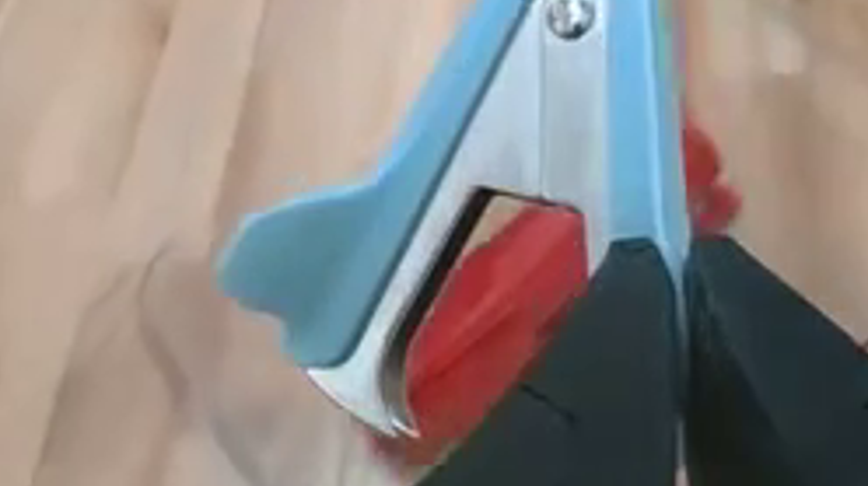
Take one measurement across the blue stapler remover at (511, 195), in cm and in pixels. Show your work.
True size ~ 5.5 cm
Edges: (324, 385), (668, 37)
Size in the image = sqrt((668 - 324)**2 + (385 - 37)**2) = 489 px
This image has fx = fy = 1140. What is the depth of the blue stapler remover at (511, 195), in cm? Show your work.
Distance = focal length * true size / size in the image = 1140 * 5.5 / 489 = 12.8 cm
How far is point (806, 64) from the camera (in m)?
0.56
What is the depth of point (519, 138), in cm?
12.5
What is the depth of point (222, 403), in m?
0.45
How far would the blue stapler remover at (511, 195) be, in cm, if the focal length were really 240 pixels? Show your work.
Distance = focal length * true size / size in the image = 240 * 5.5 / 489 = 2.7 cm
